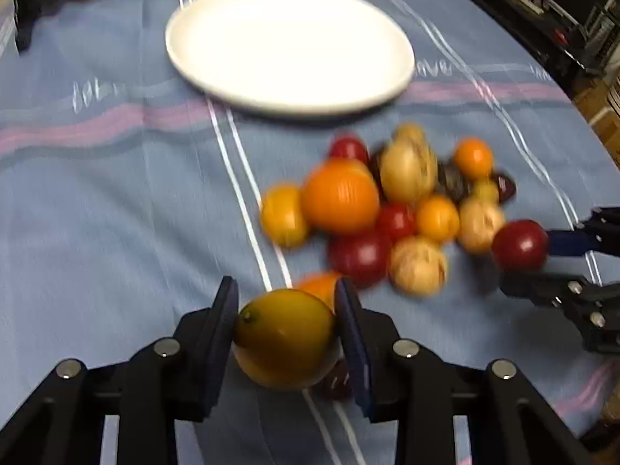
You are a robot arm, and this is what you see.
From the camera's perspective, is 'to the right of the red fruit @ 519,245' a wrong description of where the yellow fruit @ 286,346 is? Yes.
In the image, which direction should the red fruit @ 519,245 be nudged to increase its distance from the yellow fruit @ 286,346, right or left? Right.
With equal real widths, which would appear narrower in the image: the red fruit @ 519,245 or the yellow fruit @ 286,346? The red fruit.
